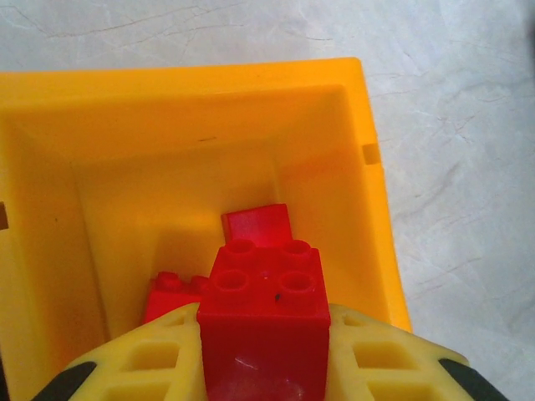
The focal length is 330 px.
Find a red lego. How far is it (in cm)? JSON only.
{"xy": [264, 317], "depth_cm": 6.9}
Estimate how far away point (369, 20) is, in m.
0.21
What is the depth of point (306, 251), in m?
0.09
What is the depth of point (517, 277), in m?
0.25
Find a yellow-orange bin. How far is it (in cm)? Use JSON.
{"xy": [125, 164], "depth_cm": 15.5}
